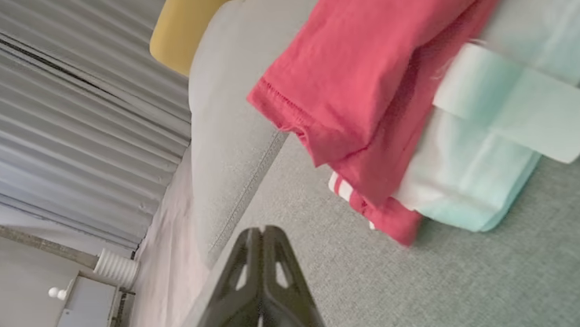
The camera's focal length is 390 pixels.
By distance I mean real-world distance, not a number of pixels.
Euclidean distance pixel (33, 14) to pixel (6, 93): 0.74 m
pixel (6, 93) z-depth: 3.30 m
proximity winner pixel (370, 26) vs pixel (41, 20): pixel (370, 26)
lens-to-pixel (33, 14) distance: 3.17 m
